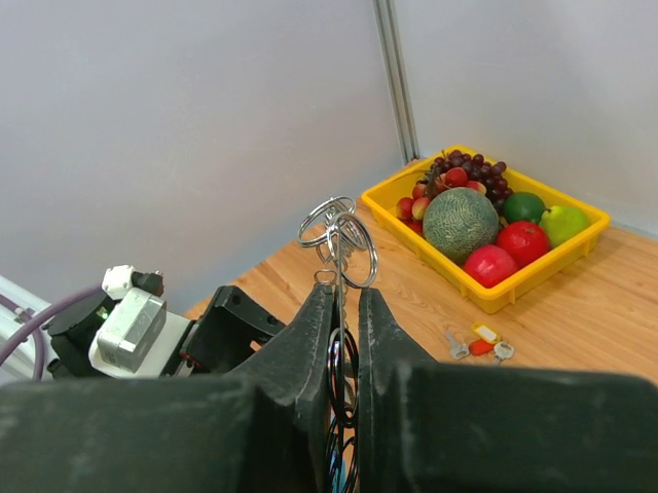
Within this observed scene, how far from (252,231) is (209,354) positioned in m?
0.62

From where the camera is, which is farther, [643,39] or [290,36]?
[290,36]

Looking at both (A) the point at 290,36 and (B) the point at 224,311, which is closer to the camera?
(B) the point at 224,311

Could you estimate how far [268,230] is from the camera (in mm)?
948

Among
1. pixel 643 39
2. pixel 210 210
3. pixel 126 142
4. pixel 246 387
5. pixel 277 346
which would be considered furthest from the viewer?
pixel 210 210

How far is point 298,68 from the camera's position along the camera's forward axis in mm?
848

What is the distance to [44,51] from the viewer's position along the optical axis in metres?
0.63

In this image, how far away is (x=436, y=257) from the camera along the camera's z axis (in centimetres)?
68.6

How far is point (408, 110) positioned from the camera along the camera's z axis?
1013 millimetres

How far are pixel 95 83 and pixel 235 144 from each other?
0.25 m

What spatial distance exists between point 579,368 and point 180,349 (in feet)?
1.61

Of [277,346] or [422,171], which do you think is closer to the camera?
[277,346]

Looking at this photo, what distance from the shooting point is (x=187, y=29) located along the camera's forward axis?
0.72 meters

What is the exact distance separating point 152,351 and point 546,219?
23.15 inches

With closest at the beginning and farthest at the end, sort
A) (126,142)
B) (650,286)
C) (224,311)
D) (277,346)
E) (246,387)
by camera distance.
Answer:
(246,387)
(277,346)
(224,311)
(650,286)
(126,142)

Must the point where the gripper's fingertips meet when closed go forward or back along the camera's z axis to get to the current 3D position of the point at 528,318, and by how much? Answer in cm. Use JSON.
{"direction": "forward", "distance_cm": 47.4}

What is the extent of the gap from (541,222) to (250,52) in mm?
573

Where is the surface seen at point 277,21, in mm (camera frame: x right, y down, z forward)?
(-93, -405, 791)

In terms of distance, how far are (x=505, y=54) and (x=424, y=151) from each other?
344 mm

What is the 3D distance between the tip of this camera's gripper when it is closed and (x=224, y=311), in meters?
0.20

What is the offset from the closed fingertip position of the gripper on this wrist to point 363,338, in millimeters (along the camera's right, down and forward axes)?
(8, 3, -53)

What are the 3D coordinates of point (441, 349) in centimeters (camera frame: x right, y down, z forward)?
(16.2, 14.8, 62.7)

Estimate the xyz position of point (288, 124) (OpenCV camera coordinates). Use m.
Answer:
(-0.080, -0.243, 0.882)

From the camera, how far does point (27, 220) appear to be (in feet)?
2.28

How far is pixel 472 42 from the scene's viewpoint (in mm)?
777

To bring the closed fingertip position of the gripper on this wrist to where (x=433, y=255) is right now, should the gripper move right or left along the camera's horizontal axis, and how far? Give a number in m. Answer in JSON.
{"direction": "right", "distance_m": 0.166}

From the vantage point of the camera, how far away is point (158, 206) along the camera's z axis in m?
0.80
